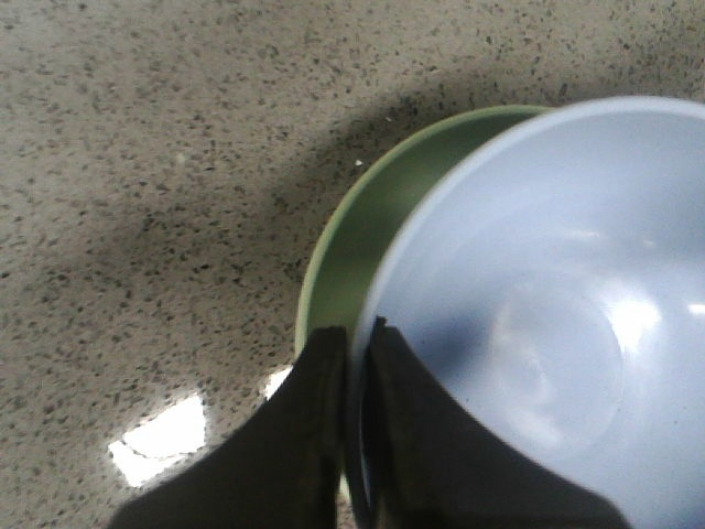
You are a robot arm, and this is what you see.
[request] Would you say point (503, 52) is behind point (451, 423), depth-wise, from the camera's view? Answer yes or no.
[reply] Yes.
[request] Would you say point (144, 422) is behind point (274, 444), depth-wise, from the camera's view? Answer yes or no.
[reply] Yes.
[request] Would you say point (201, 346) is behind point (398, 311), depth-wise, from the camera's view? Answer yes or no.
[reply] Yes.
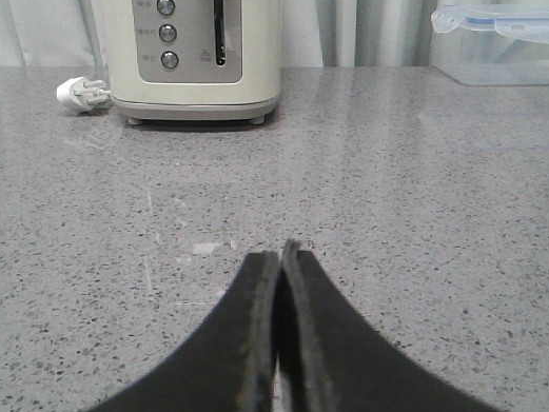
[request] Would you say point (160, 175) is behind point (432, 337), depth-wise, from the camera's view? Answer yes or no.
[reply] Yes.
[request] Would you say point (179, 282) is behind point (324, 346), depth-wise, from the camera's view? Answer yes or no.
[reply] Yes.
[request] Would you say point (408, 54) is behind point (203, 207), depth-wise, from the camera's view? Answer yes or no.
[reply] Yes.
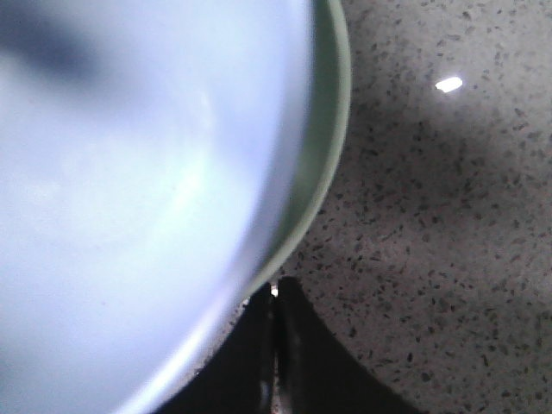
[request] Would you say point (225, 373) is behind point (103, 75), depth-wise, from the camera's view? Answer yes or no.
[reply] No.
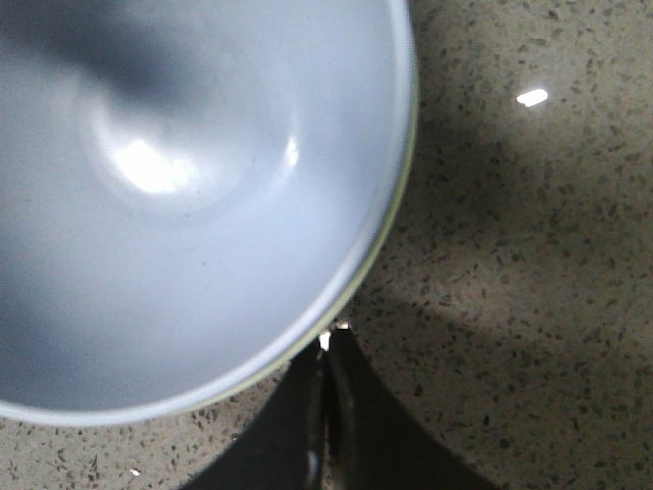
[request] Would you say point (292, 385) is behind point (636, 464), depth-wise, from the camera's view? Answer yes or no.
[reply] No.
